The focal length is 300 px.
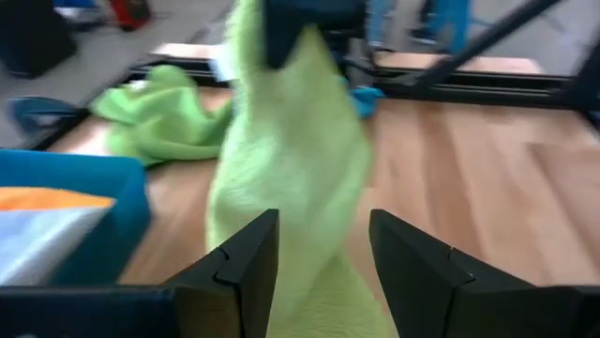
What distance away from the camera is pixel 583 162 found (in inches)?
13.97

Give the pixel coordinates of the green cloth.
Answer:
(291,160)

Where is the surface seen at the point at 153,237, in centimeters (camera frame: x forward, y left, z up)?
(30.2, 14.9, -6.5)

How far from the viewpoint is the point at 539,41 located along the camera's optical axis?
245.3 centimetres

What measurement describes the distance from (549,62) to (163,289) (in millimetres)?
2896

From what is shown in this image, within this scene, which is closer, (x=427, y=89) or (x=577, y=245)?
(x=577, y=245)

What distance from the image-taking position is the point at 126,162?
0.290 metres

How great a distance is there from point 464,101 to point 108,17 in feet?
13.966

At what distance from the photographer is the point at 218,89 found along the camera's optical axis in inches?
20.68

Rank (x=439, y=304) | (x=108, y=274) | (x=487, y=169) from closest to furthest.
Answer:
(x=439, y=304), (x=108, y=274), (x=487, y=169)

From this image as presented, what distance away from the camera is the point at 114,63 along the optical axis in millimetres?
2845

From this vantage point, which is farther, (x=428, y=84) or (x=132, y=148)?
(x=428, y=84)

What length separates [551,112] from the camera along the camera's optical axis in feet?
1.427

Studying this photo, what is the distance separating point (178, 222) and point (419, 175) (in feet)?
0.890

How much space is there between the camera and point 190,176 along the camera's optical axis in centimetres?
36.6

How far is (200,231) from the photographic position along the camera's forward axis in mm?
306

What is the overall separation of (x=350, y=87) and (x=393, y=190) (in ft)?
0.633

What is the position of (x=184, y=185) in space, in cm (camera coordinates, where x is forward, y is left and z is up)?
(35.6, 13.8, -1.6)
